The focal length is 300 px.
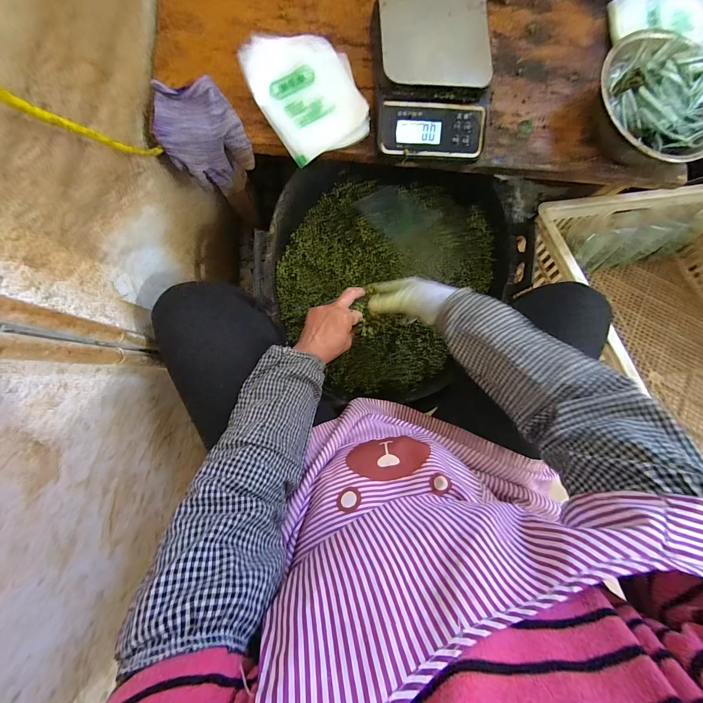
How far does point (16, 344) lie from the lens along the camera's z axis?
0.221 metres

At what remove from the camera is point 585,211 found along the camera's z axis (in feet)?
1.858

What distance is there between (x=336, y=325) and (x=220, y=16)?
1.538ft

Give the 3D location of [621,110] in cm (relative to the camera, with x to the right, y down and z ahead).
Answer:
(37.4, -33.4, 41.1)

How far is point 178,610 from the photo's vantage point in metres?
0.184

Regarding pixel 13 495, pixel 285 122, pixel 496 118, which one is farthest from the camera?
pixel 496 118

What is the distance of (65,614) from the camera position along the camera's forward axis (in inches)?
11.25

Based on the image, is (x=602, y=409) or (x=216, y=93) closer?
(x=602, y=409)

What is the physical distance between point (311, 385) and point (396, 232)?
0.359m

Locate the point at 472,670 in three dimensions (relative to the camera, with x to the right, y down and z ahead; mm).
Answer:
(58, 154, 143)

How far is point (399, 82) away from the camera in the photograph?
376 mm

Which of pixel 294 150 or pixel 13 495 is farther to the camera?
pixel 294 150

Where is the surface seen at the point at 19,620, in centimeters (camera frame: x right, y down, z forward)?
(-27.1, 21.9, 24.2)

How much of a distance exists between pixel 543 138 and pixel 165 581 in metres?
0.672

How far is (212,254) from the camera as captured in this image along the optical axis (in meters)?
0.623

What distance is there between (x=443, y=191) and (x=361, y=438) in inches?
20.99

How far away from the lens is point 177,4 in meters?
0.416

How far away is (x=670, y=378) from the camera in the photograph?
1.951 ft

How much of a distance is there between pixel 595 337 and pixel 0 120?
652 mm

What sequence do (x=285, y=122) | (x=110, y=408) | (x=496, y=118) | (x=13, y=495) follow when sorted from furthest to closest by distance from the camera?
(x=496, y=118)
(x=285, y=122)
(x=110, y=408)
(x=13, y=495)

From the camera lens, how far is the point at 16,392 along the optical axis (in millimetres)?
241

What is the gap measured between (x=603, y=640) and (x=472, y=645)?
0.066 m
